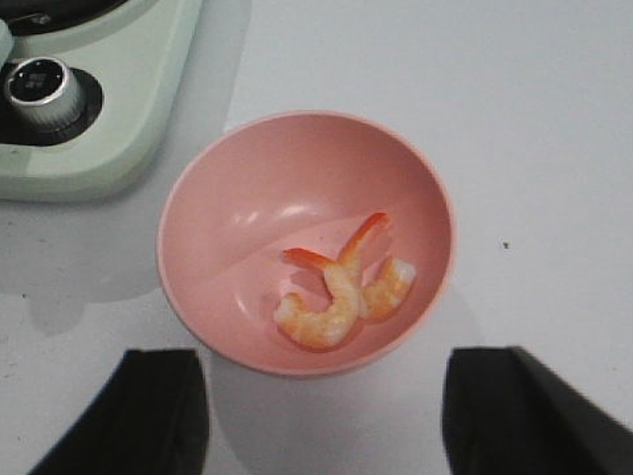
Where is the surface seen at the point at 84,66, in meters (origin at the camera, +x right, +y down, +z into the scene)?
(-0.123, -0.090, 0.343)

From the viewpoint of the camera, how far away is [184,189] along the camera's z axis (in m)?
0.310

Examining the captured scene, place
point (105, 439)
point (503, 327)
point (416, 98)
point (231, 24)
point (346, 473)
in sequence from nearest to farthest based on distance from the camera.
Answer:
point (105, 439) → point (346, 473) → point (503, 327) → point (416, 98) → point (231, 24)

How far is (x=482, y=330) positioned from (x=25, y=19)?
0.291 meters

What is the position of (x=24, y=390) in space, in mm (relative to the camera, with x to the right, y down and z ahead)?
(-144, 76, 325)

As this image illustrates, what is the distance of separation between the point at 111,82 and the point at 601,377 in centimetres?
28.5

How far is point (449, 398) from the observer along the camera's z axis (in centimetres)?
11.0

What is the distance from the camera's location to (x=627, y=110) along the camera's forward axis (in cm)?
39.1

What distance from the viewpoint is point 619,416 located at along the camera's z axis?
0.310 meters

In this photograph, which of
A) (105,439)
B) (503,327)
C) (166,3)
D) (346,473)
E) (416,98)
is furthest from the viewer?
(416,98)

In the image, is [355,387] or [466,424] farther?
[355,387]

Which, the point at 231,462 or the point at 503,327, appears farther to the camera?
the point at 503,327

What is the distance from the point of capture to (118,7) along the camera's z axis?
360 millimetres

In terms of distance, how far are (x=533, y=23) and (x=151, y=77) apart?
0.824ft

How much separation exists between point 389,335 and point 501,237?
99 millimetres

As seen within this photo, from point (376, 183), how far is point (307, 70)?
119 mm

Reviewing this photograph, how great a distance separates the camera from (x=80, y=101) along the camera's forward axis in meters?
0.324

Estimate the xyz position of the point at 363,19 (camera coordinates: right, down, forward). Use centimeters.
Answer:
(3.2, -14.7, 43.5)

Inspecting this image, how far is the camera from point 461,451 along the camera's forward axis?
4.07 inches

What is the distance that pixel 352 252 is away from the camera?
1.101 feet

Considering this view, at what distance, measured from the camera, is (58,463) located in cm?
8.5

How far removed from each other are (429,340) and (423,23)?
8.64 inches

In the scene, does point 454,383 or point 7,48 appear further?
point 7,48
